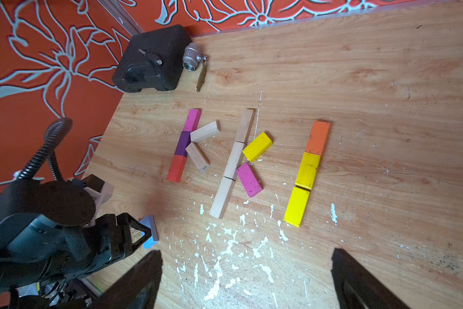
Right now, the small yellow block at pixel [294, 212] is 227 mm from the gripper tips.
The magenta block at pixel [253, 188] lies roughly 249 mm from the fingertips.
For the fingers to line up with the orange block at pixel [315, 144], the hand should shift 123 mm to the right.
